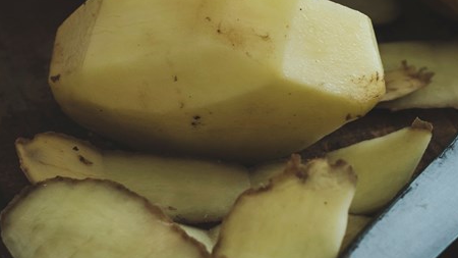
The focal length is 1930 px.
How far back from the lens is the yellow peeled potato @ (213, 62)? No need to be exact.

20 in

